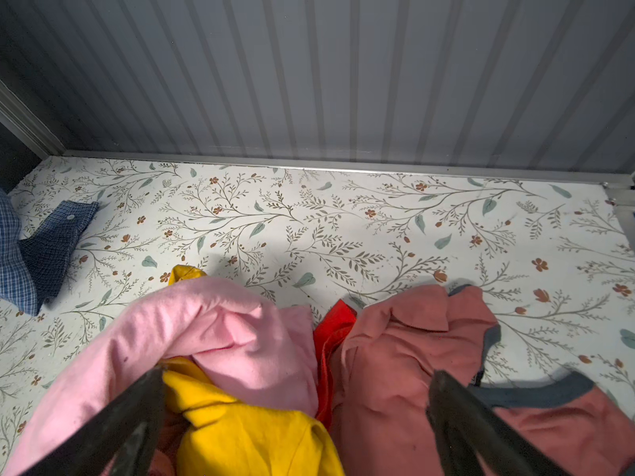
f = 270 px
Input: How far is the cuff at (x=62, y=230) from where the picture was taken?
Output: 46.3 cm.
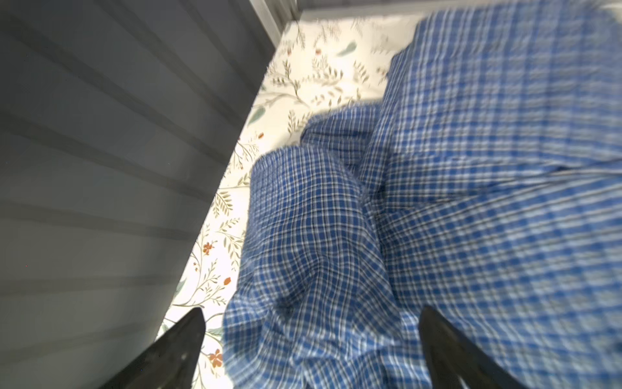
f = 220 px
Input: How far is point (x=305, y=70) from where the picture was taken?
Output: 27.5 cm.
